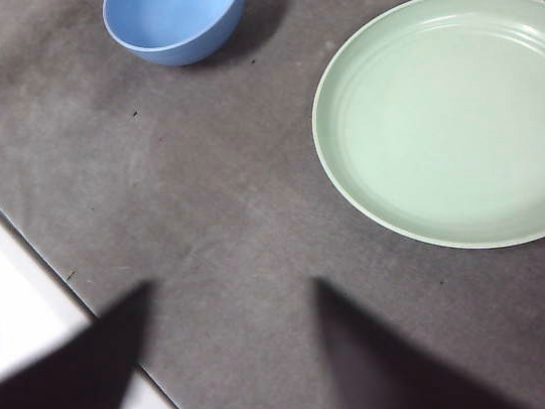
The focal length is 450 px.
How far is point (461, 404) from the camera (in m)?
0.068
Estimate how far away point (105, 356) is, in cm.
8.5
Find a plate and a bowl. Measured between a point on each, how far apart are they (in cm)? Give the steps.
Plate: at (439, 115), depth ≈ 33.7 cm
Bowl: at (175, 1), depth ≈ 46.3 cm
Difference across the image ≈ 25.0 cm
Depth difference = 46.3 - 33.7 = 12.6 cm
Distance = √(difference across the image² + depth difference²) = √(25.0² + 12.6²) = 28.0 cm
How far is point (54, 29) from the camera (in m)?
0.516
